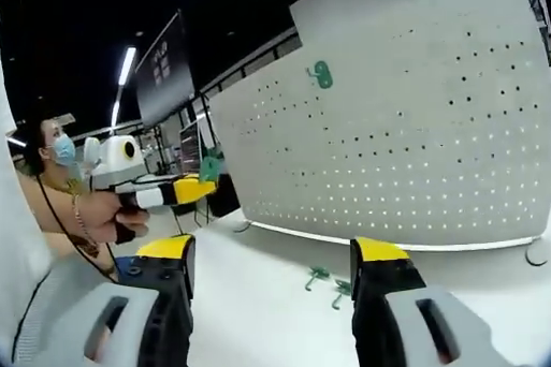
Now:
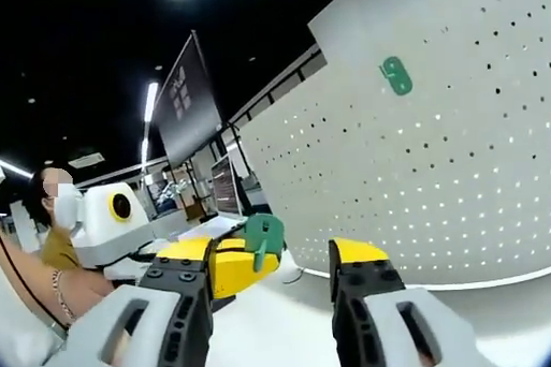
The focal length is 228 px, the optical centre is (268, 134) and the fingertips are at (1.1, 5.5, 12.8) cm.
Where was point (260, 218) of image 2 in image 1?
[208, 160]
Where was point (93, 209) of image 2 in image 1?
[112, 150]
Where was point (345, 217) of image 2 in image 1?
[293, 185]
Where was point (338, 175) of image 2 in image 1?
[293, 152]
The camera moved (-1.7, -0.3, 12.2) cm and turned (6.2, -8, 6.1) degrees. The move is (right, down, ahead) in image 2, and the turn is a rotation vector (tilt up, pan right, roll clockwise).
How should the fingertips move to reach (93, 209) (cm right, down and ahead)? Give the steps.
In image 1: (112, 150)
Lens distortion: too large to triangulate
Depth ≈ 13.5 cm
Right of the camera ≈ -14.0 cm
Down from the camera ≈ 6.1 cm
Offset = (right, down, depth) − fingertips = (-14.0, 6.1, 13.5) − (1.1, 5.5, 12.8) = (-15.1, 0.6, 0.7) cm
Between the fingers? no
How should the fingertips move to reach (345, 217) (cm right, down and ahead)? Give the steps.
In image 1: (293, 185)
Lens distortion: too large to triangulate
Depth ≈ 33.3 cm
Right of the camera ≈ 12.2 cm
Down from the camera ≈ 13.3 cm
Offset = (right, down, depth) − fingertips = (12.2, 13.3, 33.3) − (1.1, 5.5, 12.8) = (11.1, 7.8, 20.5) cm
Between the fingers? no
